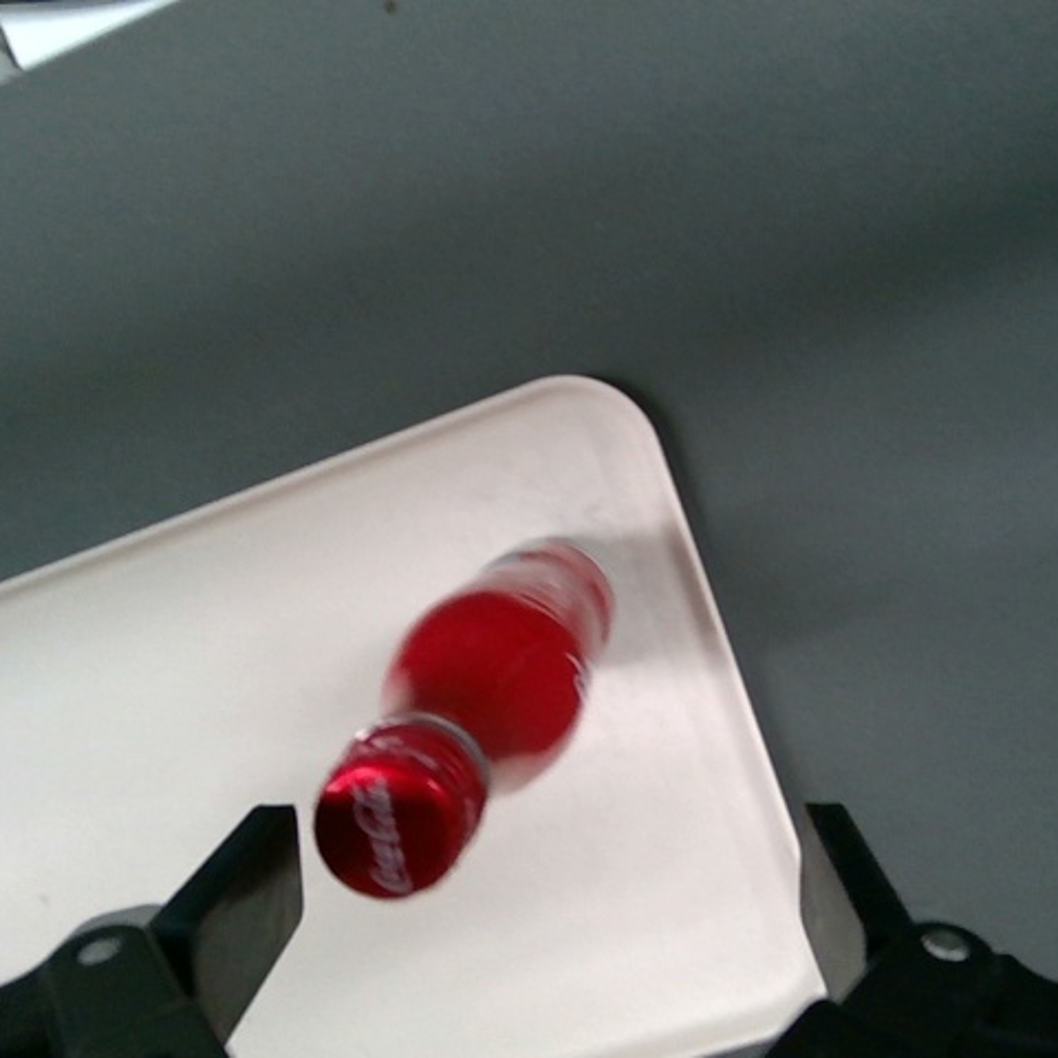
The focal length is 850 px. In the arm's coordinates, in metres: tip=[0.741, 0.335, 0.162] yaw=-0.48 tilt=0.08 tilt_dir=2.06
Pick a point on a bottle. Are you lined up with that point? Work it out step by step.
Bottle: pixel (499, 675)
Spot straight below the gripper: (573, 719)
Error right in the picture: about -0.015 m
Error up in the picture: about 0.016 m
Picture right, in the arm's axes = (cos(yaw), sin(yaw)) = (cos(-0.48), sin(-0.48)) = (0.887, -0.462)
Picture up, in the arm's axes = (-sin(yaw), cos(yaw)) = (0.462, 0.887)
Move = error right * picture right + error up * picture up = -0.015 * (0.887, -0.462) + 0.016 * (0.462, 0.887) = (-0.006, 0.021) m
Target = tip + move = (0.741, 0.335) + (-0.006, 0.021) = (0.735, 0.356) m
Distance to move = sqrt((-0.006)^2 + 0.021^2) = 0.022 m
Lined up (within 0.02 m)? 0.022 >= 0.02, so no
